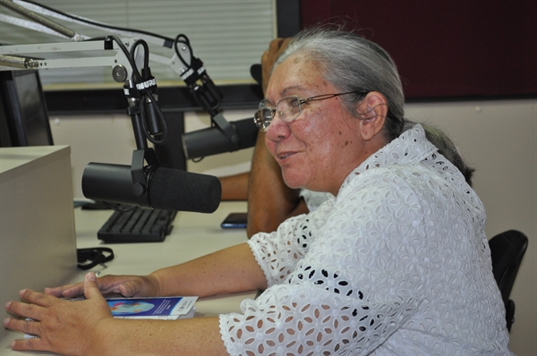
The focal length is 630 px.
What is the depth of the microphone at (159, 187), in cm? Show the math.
Opposite edges: (82, 176), (220, 197)
Physical size across the view ~ 25.1 cm
Size in the image = sqrt((220 - 82)**2 + (197 - 176)**2) = 140 px
Depth = focal length * physical size / size in the image = 630 * 25.1 / 140 = 113.0 cm
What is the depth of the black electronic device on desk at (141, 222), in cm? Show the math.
Opposite edges: (99, 229), (172, 227)
Physical size across the view ~ 23.0 cm
Size in the image = sqrt((172 - 99)**2 + (229 - 227)**2) = 73 px
Depth = focal length * physical size / size in the image = 630 * 23.0 / 73 = 198.5 cm
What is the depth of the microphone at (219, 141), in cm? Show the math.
Opposite edges: (183, 148), (258, 130)
Physical size across the view ~ 21.6 cm
Size in the image = sqrt((258 - 183)**2 + (148 - 130)**2) = 77 px
Depth = focal length * physical size / size in the image = 630 * 21.6 / 77 = 176.7 cm
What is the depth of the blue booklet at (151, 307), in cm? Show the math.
Opposite edges: (109, 309), (193, 307)
Physical size across the view ~ 17.6 cm
Size in the image = sqrt((193 - 109)**2 + (309 - 307)**2) = 84 px
Depth = focal length * physical size / size in the image = 630 * 17.6 / 84 = 132.0 cm
